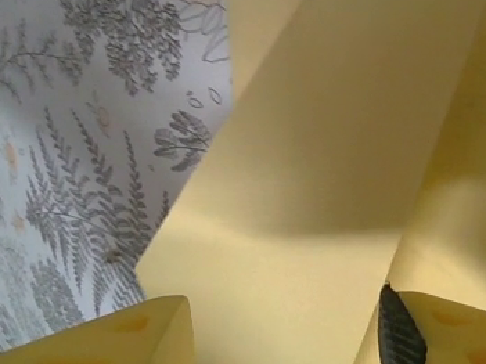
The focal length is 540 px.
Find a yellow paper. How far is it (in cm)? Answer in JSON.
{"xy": [277, 237], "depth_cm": 11.2}
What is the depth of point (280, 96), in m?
0.104
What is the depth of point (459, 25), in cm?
9.0
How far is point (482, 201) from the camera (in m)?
0.098
